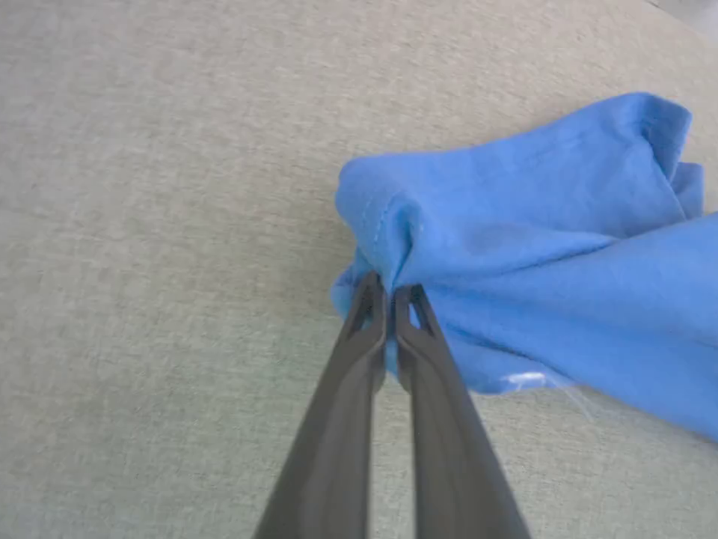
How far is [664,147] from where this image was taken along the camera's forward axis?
0.196 m

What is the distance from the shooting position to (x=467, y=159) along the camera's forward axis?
18.2 centimetres

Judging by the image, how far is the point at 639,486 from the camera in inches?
7.48

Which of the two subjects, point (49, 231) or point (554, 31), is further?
point (554, 31)

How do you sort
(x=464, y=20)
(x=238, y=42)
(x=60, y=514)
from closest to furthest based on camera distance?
(x=60, y=514) < (x=238, y=42) < (x=464, y=20)

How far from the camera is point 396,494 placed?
0.165 meters

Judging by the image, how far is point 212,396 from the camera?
155mm

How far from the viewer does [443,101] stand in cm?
18.7

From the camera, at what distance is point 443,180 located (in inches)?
6.92

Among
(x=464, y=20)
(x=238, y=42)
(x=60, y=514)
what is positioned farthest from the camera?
(x=464, y=20)

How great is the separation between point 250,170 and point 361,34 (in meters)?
0.094

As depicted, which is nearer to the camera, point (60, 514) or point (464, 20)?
point (60, 514)

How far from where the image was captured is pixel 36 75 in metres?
0.153

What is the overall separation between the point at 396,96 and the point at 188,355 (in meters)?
0.155

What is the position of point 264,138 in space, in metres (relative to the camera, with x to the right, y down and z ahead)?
(-0.043, -0.060, 0.167)

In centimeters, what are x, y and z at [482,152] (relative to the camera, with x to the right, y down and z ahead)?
(6.4, -6.1, 18.4)

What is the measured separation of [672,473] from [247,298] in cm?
25.2

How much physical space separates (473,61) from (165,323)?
0.203 meters

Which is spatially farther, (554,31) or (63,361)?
(554,31)

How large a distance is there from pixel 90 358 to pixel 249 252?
74 millimetres

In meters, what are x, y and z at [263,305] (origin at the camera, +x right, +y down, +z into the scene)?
(-0.041, 0.015, 0.161)

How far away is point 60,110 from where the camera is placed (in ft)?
0.502

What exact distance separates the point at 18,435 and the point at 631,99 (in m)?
0.334
